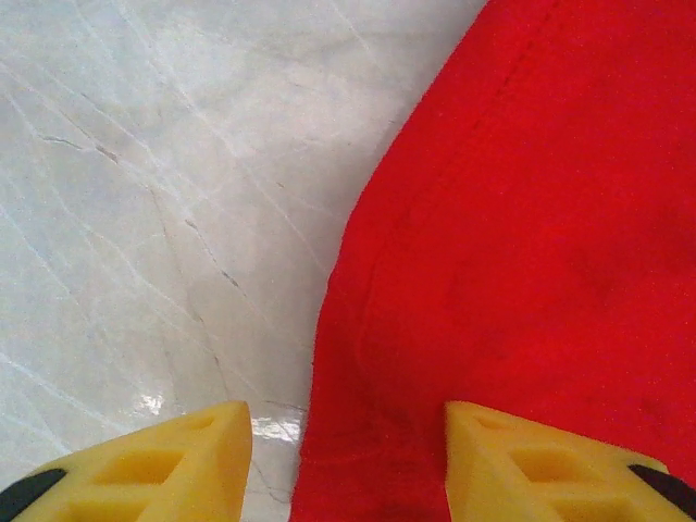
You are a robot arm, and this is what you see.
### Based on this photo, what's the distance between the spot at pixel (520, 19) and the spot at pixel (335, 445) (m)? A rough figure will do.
0.11 m

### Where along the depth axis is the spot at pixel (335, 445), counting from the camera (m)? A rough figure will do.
0.11 m

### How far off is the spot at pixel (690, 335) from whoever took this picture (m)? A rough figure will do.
0.11 m

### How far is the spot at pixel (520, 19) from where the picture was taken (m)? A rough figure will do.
0.09 m

